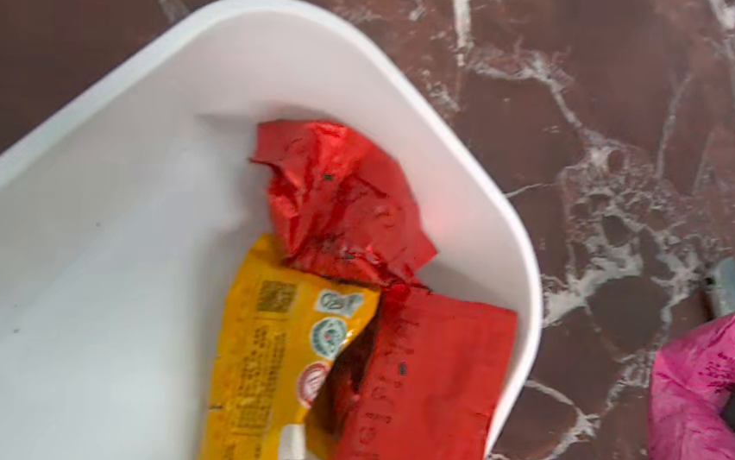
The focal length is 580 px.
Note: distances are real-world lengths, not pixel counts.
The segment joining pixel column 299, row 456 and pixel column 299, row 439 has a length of 0.5 cm.
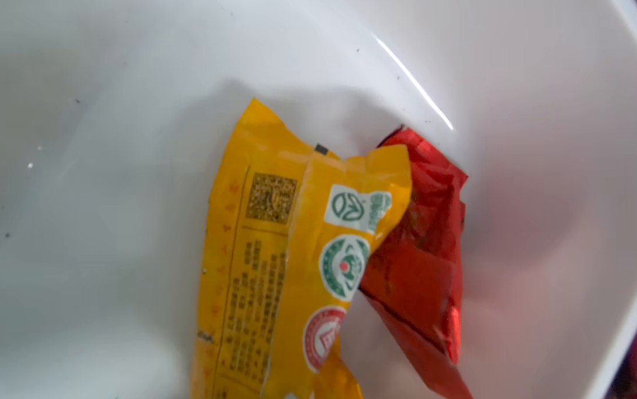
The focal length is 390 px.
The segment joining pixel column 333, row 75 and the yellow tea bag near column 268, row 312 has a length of 8.4 cm.
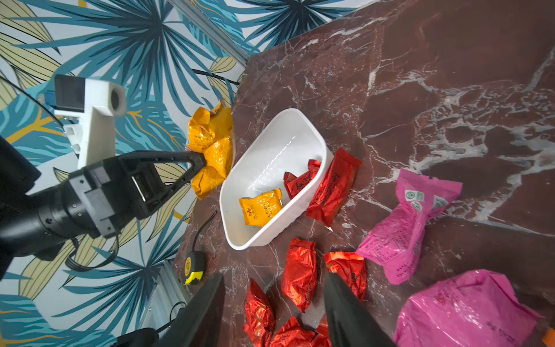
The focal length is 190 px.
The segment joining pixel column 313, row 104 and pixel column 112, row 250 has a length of 67.1 cm.
